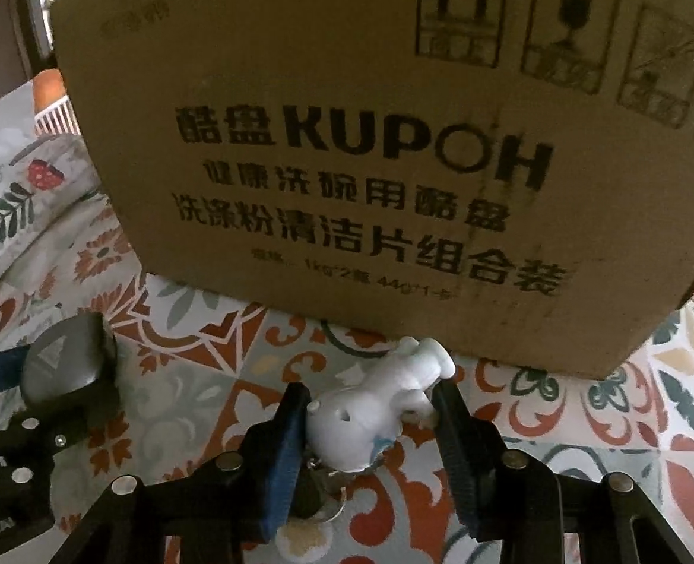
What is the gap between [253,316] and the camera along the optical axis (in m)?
0.16

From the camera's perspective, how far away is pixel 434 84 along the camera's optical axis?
0.07 meters

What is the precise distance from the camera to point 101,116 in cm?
10.4

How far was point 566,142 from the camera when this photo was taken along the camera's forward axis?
65 mm

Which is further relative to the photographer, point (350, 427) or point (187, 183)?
point (187, 183)

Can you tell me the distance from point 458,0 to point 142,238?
0.520 ft

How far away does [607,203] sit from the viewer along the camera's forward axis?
70 millimetres

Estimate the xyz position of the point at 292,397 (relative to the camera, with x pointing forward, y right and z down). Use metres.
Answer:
(0.102, -0.016, 0.033)

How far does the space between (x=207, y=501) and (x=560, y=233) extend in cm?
10.5

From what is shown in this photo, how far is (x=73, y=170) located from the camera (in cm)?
23.7

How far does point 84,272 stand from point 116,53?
16.3cm

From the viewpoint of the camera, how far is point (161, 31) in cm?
7.3

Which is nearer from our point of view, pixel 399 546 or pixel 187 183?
pixel 399 546

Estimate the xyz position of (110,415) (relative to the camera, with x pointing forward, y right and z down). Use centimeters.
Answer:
(12.4, -10.1, 5.5)

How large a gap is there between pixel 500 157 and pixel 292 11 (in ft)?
0.19

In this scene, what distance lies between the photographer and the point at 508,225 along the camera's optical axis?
0.285 ft

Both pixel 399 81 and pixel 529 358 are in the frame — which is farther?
pixel 529 358
